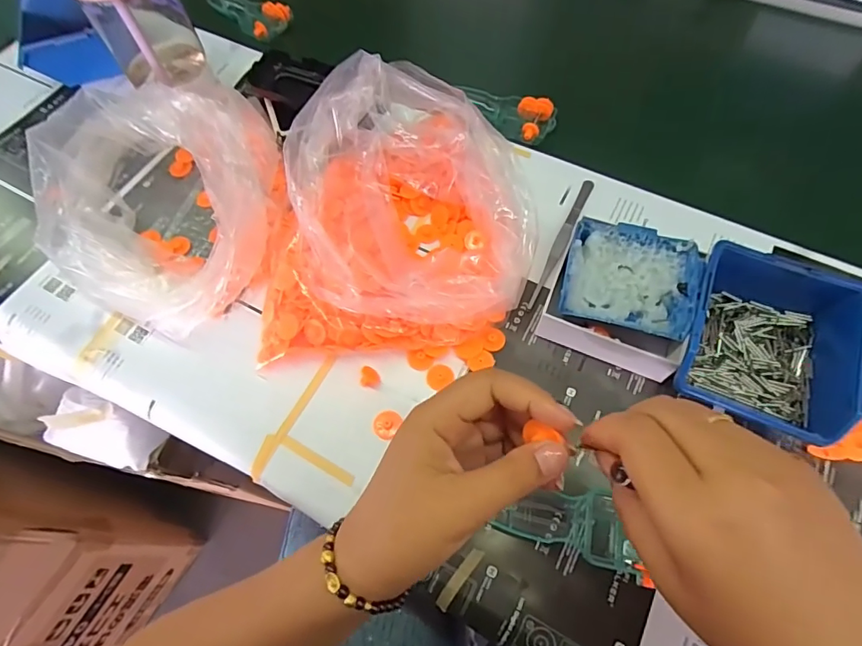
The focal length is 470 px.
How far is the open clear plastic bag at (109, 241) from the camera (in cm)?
41.7
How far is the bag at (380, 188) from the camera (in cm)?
40.0
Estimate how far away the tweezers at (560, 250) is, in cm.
43.3
